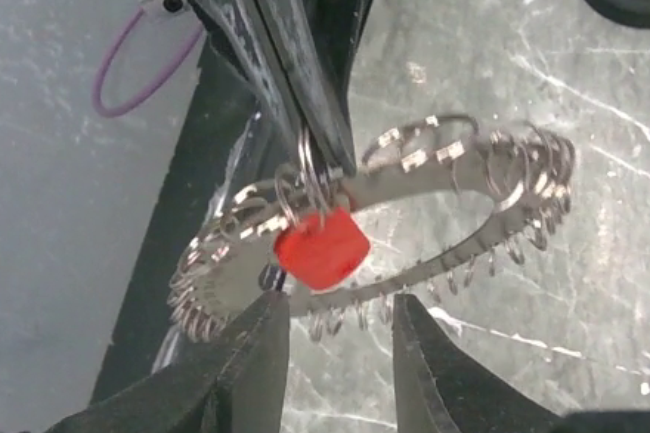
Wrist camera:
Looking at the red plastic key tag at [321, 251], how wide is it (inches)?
0.8 inches

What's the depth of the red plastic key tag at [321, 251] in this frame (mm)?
158 millimetres

